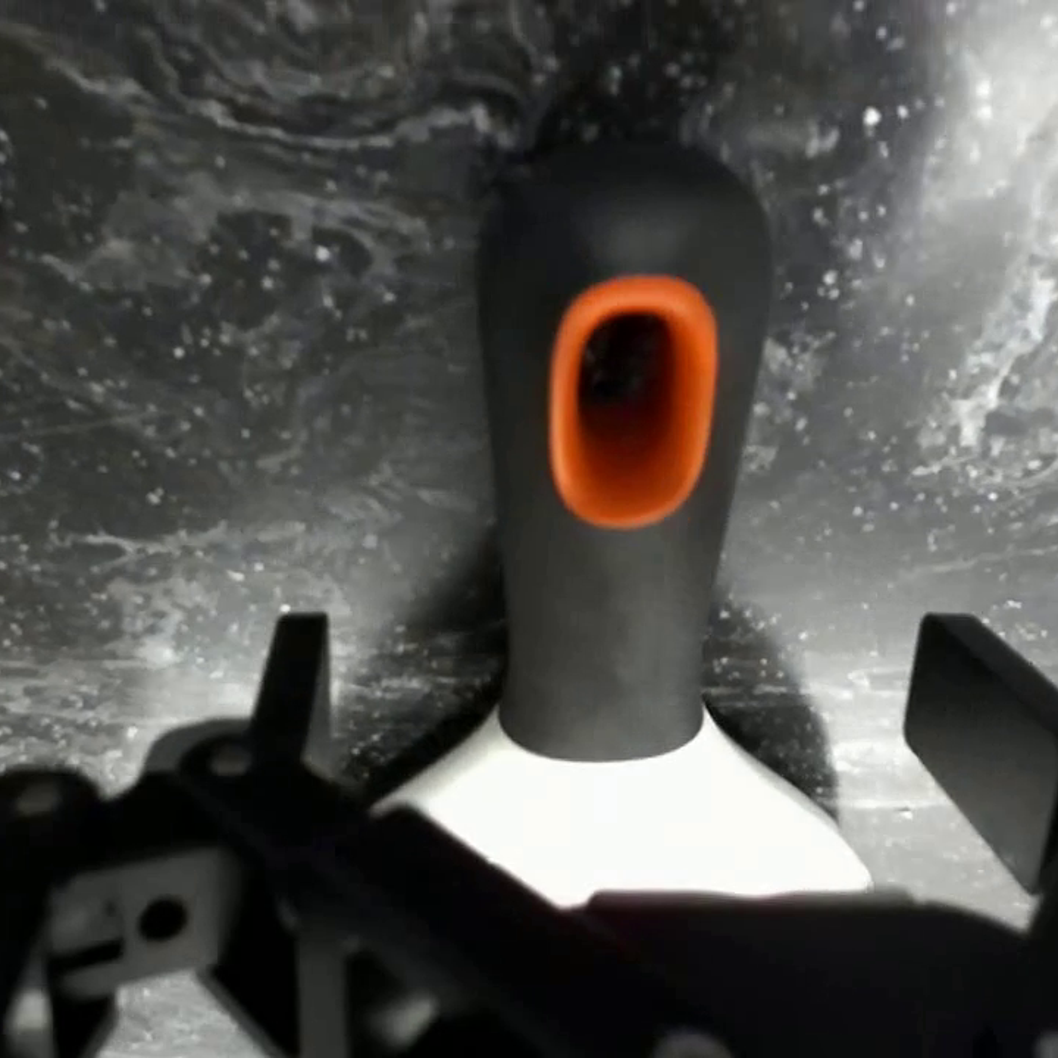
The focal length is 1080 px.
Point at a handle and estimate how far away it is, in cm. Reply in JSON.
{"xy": [623, 254], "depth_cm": 12.4}
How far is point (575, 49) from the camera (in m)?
0.129
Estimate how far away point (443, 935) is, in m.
0.083
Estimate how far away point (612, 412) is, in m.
0.152
